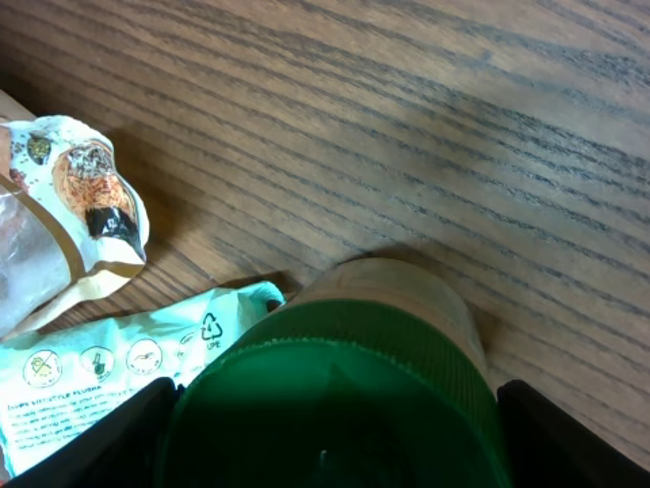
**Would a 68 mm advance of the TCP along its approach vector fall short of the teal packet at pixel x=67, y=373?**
no

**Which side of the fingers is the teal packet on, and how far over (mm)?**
left 103

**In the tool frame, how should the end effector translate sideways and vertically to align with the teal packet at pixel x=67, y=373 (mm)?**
left 103; down 38

